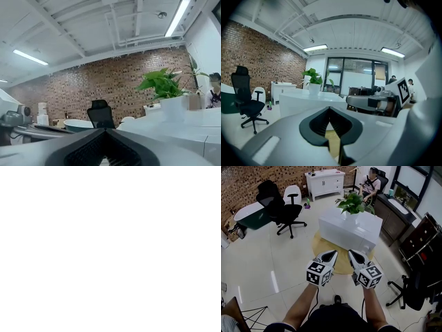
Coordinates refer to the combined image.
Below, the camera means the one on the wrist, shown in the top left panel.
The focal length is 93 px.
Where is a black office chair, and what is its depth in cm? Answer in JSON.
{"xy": [102, 112], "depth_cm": 174.1}
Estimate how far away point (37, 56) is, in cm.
283.9
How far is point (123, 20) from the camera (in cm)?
205.7
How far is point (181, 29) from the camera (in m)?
2.17
